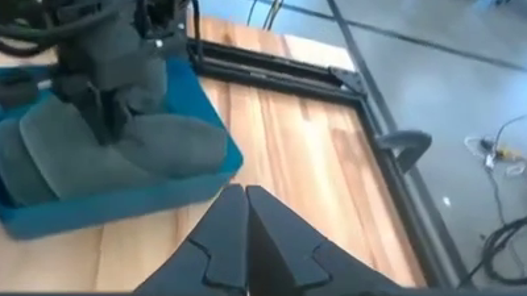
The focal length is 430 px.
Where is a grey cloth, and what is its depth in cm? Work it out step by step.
Position in the image: (25, 183)
Edge pixels: (0, 174), (32, 159)
Span in the image = √((32 - 0)² + (174 - 159)²) = 35 px
True span ≈ 3.1 cm
Distance from the camera = focal length · true span / span in the image = 430 · 3.1 / 35 = 38.1 cm
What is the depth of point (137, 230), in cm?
45.2
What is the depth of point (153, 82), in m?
0.40
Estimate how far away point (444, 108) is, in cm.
256.8
